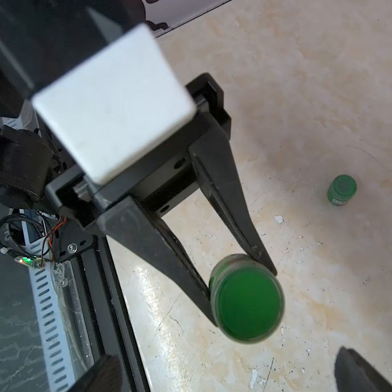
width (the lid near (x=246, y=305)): 3.2 centimetres
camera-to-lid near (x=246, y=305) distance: 12.3 centimetres
